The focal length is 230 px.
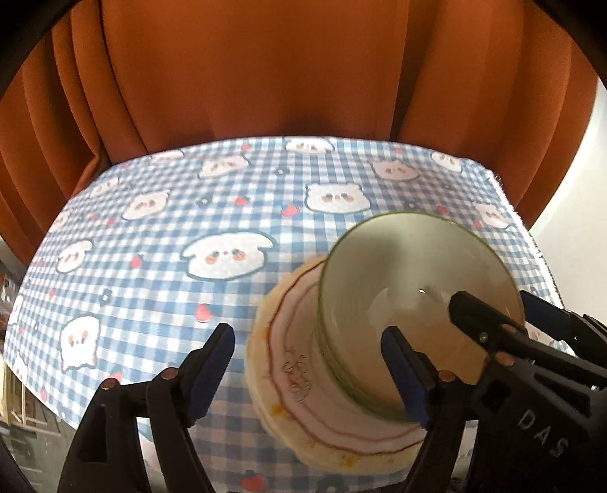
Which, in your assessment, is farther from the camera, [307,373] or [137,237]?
[137,237]

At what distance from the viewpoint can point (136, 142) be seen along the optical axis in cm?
40.8

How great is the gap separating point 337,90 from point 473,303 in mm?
462

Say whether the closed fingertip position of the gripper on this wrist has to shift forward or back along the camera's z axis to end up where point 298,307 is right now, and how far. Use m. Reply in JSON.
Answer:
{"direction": "forward", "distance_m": 0.057}

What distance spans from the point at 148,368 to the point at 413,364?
0.245m

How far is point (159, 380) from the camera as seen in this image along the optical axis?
6.6 centimetres

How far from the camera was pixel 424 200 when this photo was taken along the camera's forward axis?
14.25 inches

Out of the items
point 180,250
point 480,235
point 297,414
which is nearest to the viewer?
point 297,414

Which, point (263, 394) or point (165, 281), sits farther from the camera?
point (165, 281)

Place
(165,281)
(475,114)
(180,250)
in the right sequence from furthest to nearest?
(475,114) > (180,250) > (165,281)

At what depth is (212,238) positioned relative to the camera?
29.3cm

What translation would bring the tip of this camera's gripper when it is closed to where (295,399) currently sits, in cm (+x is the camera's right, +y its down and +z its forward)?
(-0.7, 5.9, 1.3)

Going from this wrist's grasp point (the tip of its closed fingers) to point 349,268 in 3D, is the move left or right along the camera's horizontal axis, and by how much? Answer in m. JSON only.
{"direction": "right", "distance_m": 0.025}

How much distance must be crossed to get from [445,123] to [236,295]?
575 mm

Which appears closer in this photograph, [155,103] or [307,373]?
[307,373]

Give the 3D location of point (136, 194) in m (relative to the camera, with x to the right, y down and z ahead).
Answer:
(-0.337, -0.141, 0.359)

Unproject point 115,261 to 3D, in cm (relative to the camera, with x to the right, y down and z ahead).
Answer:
(-28.3, -0.5, 26.4)

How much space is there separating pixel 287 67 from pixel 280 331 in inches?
17.86

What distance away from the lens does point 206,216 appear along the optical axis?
0.318m

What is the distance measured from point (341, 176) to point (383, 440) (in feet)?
1.259

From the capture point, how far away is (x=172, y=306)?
0.760 feet

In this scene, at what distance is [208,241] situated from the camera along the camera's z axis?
28.9 cm

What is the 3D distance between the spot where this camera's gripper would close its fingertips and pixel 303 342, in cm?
5.5

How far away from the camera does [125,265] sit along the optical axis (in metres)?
0.261

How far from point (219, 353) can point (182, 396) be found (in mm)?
32

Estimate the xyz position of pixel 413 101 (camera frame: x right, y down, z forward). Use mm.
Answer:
(238, -362, 381)

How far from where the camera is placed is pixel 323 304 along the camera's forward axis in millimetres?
107
